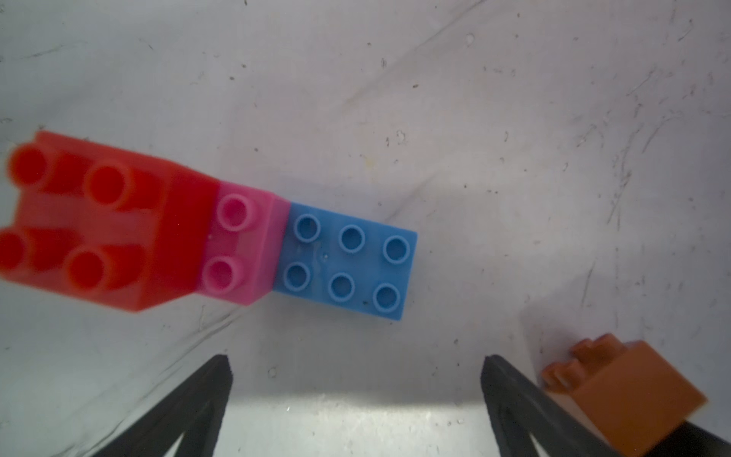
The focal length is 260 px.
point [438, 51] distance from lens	11.8 cm
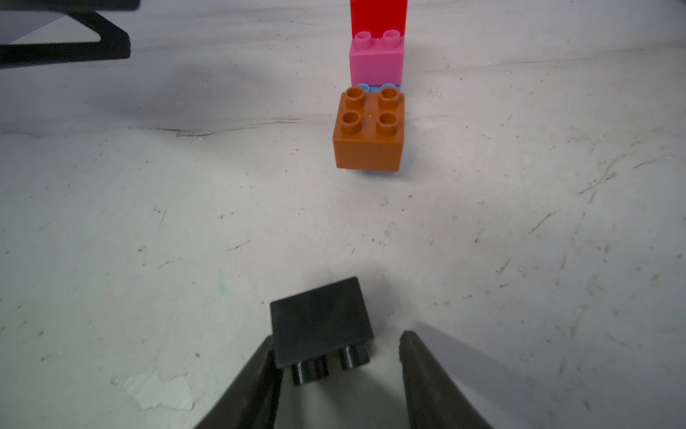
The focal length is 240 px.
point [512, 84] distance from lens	17.0 cm
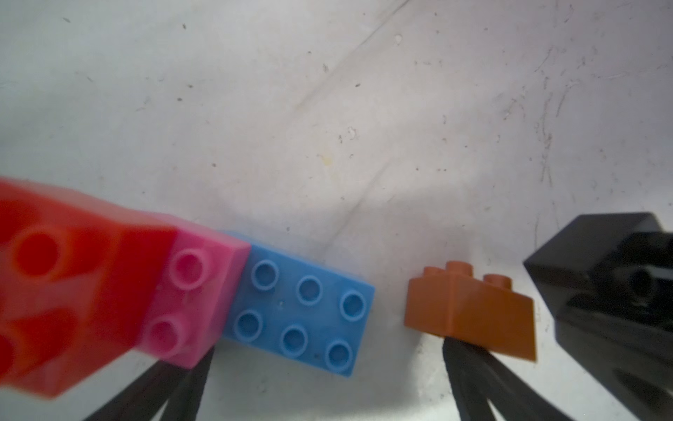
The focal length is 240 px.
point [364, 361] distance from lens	10.3 cm
